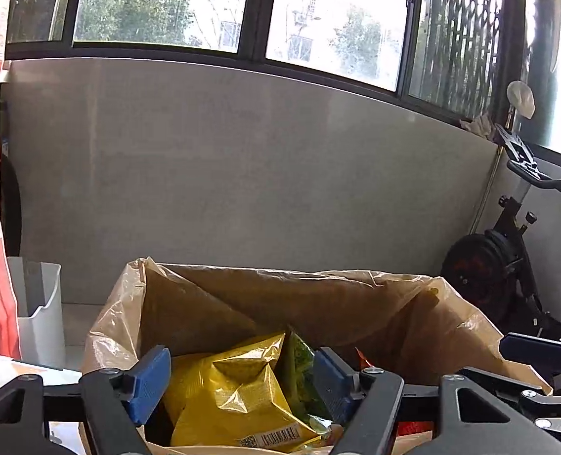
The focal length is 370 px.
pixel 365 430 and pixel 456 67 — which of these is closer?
pixel 365 430

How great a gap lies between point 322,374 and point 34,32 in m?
1.607

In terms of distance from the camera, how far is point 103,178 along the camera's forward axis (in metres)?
1.241

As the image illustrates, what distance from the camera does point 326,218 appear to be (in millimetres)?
1596

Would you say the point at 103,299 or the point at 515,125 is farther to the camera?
the point at 515,125

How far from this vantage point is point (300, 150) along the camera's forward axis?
1451 millimetres

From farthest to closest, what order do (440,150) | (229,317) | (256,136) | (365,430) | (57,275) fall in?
(440,150)
(256,136)
(57,275)
(229,317)
(365,430)

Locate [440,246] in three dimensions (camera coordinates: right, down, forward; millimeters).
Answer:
(861, 86, 1854)

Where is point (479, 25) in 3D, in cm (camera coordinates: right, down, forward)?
(121.3, -122.9, 173.4)

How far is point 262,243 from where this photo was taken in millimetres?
1545

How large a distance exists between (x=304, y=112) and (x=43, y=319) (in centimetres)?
115.3

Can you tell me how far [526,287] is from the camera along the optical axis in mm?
1305

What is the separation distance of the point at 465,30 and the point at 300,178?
1.394 meters

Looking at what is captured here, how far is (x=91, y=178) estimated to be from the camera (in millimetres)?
1227

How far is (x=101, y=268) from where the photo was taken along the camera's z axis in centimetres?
135.2

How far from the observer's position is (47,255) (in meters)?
1.253

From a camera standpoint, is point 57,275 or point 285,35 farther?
point 285,35

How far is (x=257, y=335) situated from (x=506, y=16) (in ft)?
8.018

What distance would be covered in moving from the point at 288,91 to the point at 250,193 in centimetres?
42.8

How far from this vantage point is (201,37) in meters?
1.315

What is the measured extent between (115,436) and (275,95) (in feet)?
4.574

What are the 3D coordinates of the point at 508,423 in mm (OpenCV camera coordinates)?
(54, 42, 64)

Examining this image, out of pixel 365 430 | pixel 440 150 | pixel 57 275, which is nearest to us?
pixel 365 430
